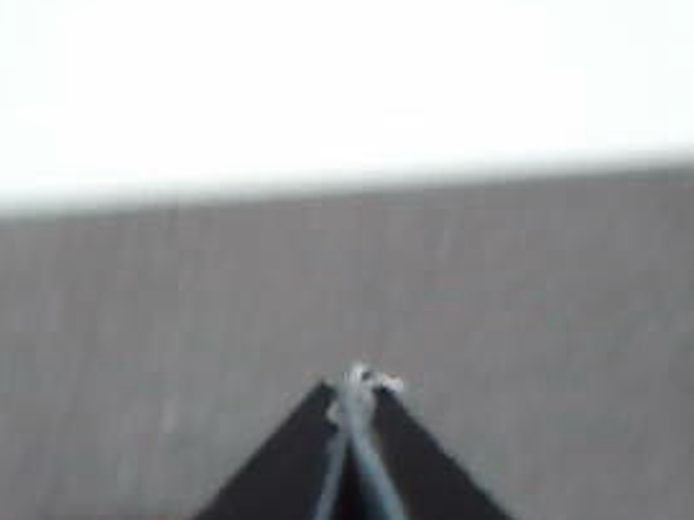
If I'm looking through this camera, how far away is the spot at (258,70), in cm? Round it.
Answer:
74cm.
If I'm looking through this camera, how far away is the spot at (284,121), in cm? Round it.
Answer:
77cm.
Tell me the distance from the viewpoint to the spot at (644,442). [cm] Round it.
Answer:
64cm.
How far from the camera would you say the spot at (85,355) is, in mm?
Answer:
710mm.
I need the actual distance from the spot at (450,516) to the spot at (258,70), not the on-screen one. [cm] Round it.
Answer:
66cm.
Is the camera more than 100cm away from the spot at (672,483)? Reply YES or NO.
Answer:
NO.
